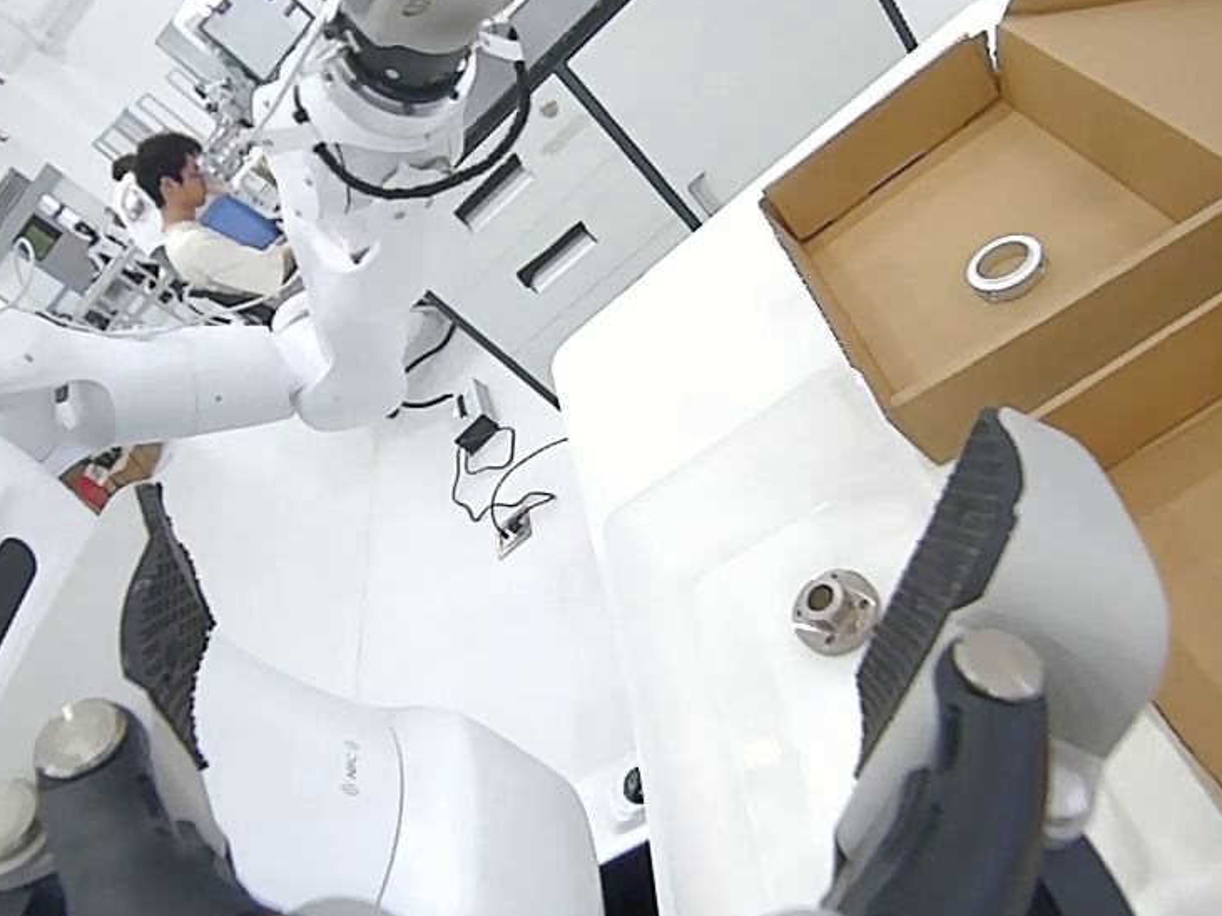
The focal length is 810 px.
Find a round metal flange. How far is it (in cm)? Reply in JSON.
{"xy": [1005, 268], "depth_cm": 56.8}
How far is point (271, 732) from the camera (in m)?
0.474
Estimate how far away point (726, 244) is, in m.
0.843
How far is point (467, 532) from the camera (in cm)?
254.3
